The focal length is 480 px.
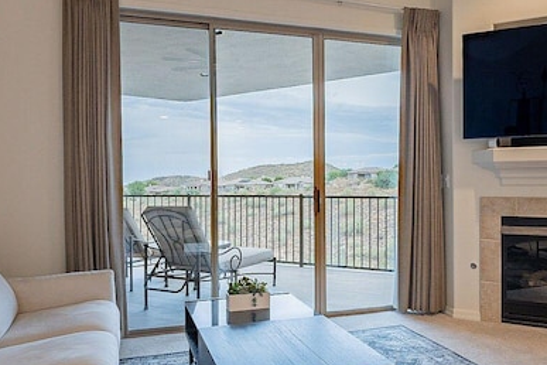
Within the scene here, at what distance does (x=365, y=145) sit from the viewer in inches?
164

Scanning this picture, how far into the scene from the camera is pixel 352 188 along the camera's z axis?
4.16m

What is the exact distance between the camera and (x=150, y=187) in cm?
361

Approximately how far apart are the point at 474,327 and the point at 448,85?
6.42 ft

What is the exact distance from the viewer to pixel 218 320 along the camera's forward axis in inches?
94.7

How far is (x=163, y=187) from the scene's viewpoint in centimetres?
364

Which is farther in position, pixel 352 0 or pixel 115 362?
pixel 352 0

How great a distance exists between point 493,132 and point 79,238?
3072mm

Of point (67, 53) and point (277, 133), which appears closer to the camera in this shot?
point (67, 53)

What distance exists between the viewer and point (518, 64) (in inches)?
138

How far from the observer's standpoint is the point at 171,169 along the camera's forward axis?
3650 millimetres

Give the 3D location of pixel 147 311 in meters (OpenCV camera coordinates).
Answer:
(-0.96, 0.99, 3.64)

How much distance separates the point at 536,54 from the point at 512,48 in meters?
0.17

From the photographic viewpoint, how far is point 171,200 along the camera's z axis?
367 centimetres

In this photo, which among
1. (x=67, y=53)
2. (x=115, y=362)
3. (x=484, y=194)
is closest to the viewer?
(x=115, y=362)

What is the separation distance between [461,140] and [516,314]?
4.68ft

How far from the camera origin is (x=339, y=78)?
4.09 meters

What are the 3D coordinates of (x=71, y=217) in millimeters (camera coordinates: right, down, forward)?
(-1344, 231, 3177)

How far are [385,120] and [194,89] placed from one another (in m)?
1.69

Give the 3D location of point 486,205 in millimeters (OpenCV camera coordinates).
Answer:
(1701, 186, 3764)

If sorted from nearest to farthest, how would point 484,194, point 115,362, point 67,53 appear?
1. point 115,362
2. point 67,53
3. point 484,194

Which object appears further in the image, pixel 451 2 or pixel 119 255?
pixel 451 2

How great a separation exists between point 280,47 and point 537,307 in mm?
2880
